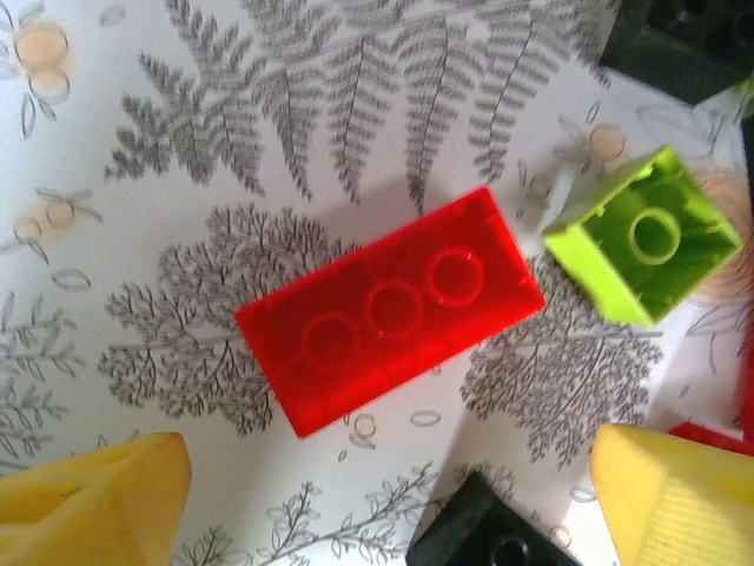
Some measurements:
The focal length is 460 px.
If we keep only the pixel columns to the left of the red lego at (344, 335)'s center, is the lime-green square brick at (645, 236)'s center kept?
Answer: no
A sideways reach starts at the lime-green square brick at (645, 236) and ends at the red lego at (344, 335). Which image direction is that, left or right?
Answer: left
